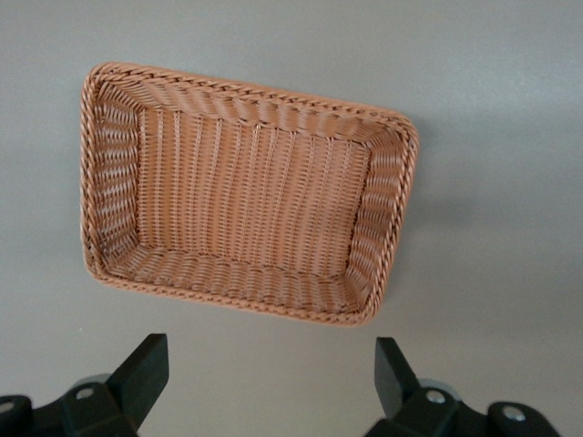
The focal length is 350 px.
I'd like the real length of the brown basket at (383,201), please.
34.7 cm
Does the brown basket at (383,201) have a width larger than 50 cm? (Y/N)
N
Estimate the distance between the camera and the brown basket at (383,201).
39.8 cm
